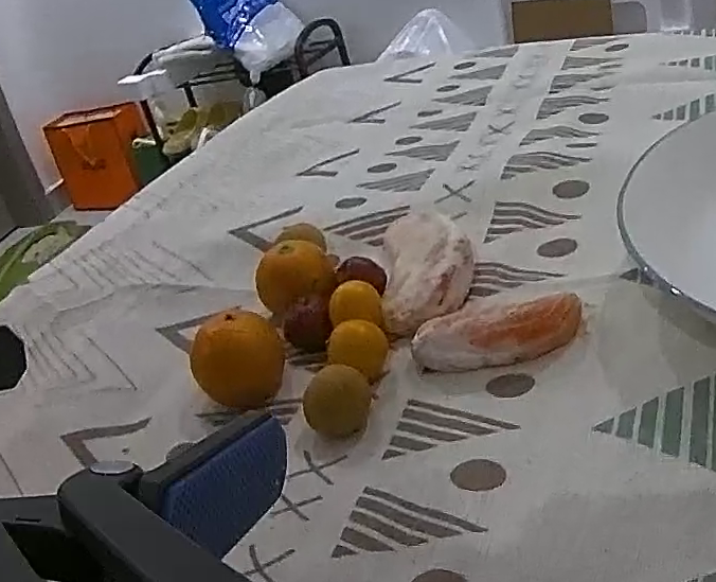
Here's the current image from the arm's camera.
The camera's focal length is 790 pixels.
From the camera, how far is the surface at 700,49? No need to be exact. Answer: 52 centimetres.
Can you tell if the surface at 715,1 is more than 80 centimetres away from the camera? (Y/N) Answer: Y.
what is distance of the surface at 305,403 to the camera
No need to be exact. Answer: 30 centimetres.
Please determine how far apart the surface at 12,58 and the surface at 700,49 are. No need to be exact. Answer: 276 centimetres.
